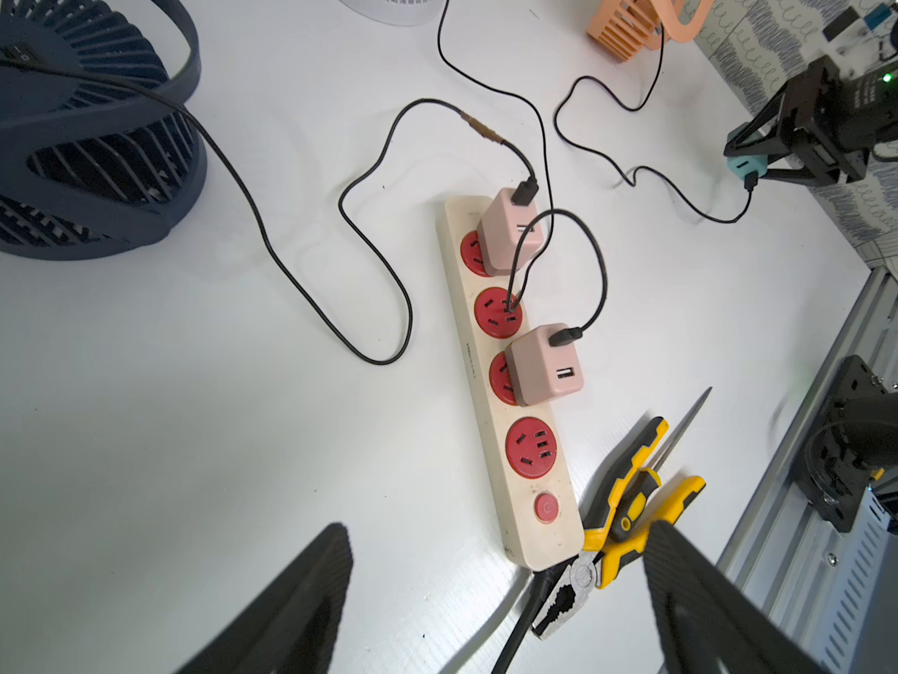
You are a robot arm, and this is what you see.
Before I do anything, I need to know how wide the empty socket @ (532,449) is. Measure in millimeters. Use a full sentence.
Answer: Side to side, the width of the empty socket @ (532,449) is about 35 mm.
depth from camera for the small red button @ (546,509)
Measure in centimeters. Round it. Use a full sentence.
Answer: The depth of the small red button @ (546,509) is 23 cm.
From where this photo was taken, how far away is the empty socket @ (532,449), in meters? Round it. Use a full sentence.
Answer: The distance from the camera to the empty socket @ (532,449) is 0.24 m.
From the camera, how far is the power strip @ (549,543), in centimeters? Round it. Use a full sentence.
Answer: Seen from the camera, the power strip @ (549,543) lies at a depth of 23 cm.
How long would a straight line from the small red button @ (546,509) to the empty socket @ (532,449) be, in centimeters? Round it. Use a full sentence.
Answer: The straight-line distance between the small red button @ (546,509) and the empty socket @ (532,449) is 3 cm.
